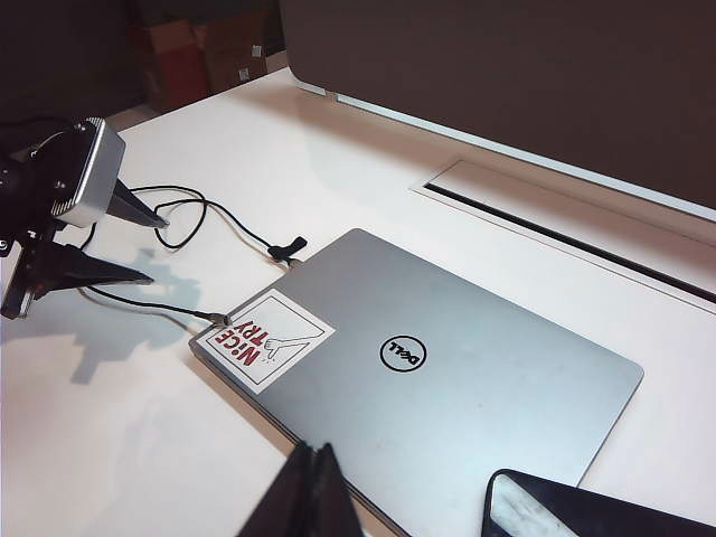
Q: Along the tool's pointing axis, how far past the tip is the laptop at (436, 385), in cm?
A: 24.0 centimeters
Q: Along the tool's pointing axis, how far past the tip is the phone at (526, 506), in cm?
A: 14.1 centimeters
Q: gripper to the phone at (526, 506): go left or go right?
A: right
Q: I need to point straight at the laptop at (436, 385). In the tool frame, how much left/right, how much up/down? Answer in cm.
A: right by 6.3 centimeters / down by 21.6 centimeters
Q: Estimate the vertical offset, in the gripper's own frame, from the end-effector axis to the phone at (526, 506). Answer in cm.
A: down by 22.3 centimeters
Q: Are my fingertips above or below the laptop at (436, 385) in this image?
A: below
